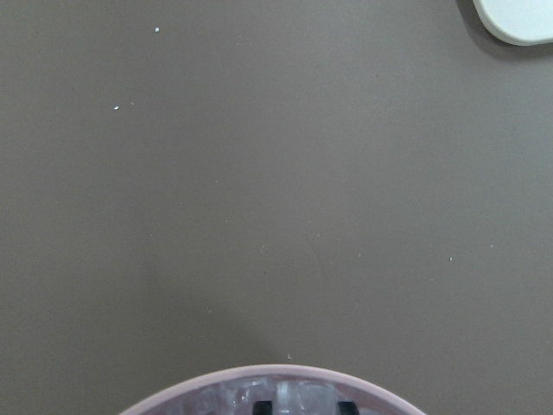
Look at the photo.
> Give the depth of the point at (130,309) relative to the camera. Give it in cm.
The point at (130,309) has a depth from the camera of 23.5 cm.
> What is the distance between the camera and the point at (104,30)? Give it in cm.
The picture puts the point at (104,30) at a depth of 27.4 cm.
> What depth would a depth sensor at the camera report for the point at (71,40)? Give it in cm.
From where the picture was taken, the point at (71,40) is about 26.9 cm away.
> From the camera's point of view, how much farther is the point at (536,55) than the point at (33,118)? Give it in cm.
Taking the point at (33,118) as the reference, the point at (536,55) is farther away by 6.9 cm.
